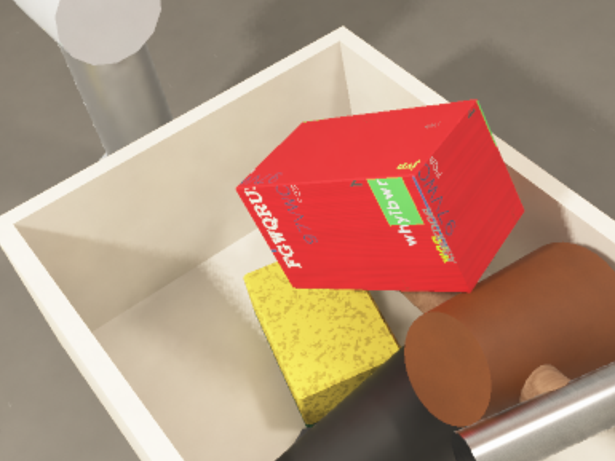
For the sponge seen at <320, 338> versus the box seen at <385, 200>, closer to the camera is the box.
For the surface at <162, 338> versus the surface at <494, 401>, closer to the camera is the surface at <494, 401>.
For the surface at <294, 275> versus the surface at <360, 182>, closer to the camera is the surface at <360, 182>.
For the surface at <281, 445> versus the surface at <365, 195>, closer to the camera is the surface at <365, 195>.
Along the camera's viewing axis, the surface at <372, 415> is 503 millimetres out.
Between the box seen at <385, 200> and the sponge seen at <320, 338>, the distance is 143 millimetres.
